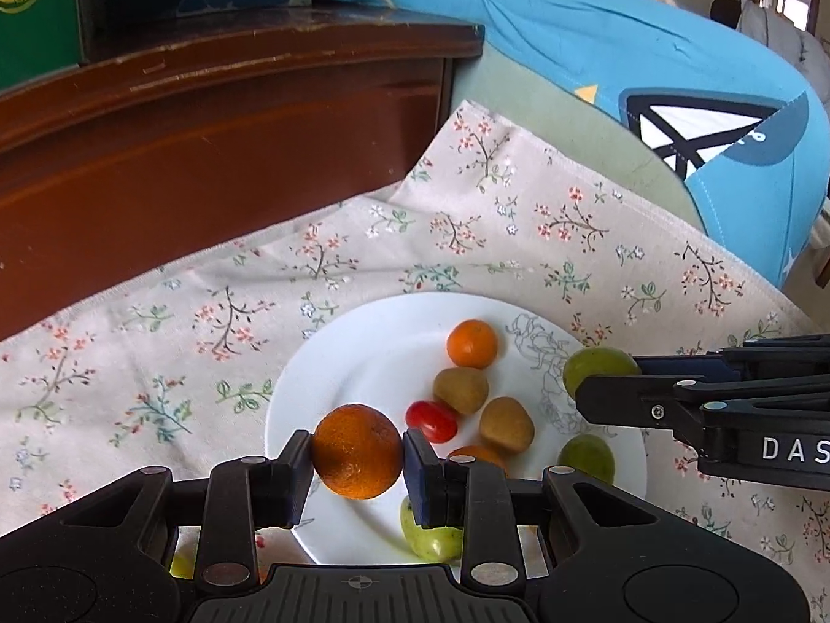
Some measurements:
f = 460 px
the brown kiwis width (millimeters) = 28
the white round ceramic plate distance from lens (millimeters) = 263
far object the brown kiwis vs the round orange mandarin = brown kiwis
